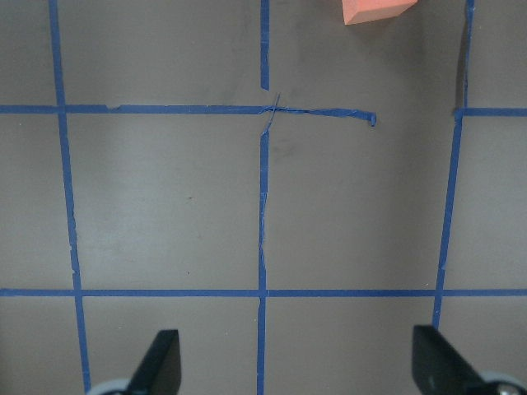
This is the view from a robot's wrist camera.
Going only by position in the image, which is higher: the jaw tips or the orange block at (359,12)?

In the image, the orange block at (359,12) appears higher than the jaw tips.

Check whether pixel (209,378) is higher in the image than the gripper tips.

No.

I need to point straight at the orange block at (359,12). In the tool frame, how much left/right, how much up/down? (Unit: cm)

It's 8.5 cm right and 22.2 cm up in the gripper's frame.

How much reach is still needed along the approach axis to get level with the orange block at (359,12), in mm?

The orange block at (359,12): 264 mm.

